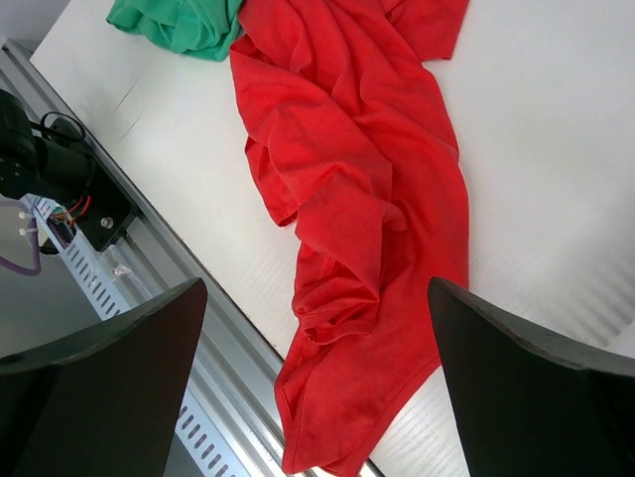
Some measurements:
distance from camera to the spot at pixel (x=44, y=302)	18 in
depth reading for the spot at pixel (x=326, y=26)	13 in
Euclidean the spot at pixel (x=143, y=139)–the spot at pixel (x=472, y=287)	15 in
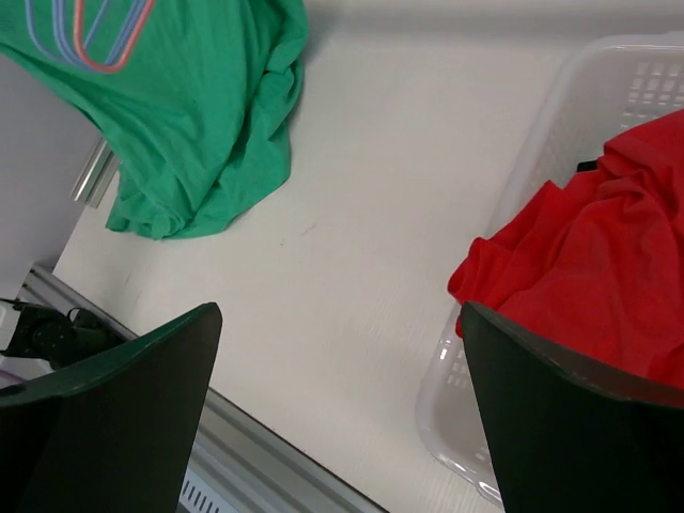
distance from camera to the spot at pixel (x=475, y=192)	17 in
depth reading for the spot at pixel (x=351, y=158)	21 in
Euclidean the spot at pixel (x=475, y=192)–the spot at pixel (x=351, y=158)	7 in
